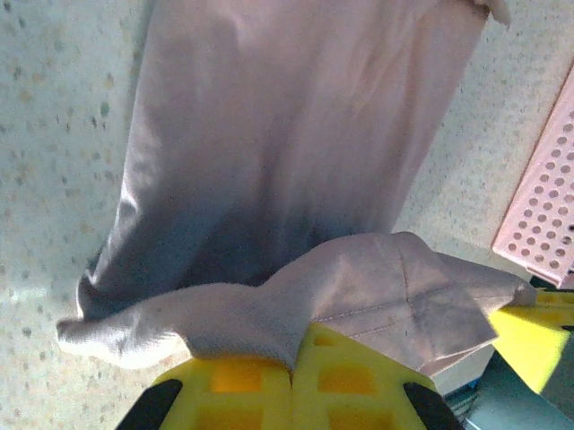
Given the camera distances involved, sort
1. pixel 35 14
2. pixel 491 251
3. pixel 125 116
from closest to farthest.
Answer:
pixel 35 14
pixel 125 116
pixel 491 251

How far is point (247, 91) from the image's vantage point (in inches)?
6.84

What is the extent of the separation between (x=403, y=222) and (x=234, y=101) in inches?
7.51

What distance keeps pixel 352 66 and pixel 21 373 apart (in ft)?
0.762

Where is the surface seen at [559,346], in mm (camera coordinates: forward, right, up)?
(156, 123, -60)

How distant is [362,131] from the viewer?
0.760 ft

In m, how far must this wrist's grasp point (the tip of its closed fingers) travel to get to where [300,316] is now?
0.012

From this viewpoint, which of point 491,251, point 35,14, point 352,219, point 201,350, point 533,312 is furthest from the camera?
point 491,251

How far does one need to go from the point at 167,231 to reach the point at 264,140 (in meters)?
0.070

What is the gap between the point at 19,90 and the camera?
0.403ft

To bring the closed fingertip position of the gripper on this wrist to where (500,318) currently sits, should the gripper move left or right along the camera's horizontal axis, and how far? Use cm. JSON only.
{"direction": "right", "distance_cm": 10.9}

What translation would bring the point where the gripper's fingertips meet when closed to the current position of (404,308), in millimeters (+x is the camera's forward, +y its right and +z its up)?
(39, 44, -1)

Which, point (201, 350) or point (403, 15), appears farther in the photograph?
point (403, 15)

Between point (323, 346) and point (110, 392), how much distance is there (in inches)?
6.64

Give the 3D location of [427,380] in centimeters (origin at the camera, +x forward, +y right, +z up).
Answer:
(6.3, 2.6, -3.0)

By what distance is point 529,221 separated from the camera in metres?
0.407

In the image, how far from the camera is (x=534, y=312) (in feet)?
0.571

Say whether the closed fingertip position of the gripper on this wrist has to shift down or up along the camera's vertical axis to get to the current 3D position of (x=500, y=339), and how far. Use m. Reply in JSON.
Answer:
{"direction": "down", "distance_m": 0.030}

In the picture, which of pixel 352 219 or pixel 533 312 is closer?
pixel 533 312

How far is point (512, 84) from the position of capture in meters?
0.326

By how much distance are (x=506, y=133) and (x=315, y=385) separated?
1.259 ft

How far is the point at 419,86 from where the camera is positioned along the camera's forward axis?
0.814ft

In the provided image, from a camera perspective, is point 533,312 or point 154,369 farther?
point 154,369

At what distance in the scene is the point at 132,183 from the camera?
0.157 metres

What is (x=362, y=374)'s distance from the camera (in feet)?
0.225

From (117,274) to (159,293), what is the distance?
22 mm

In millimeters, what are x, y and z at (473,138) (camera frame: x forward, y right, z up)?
(320, 173, 70)
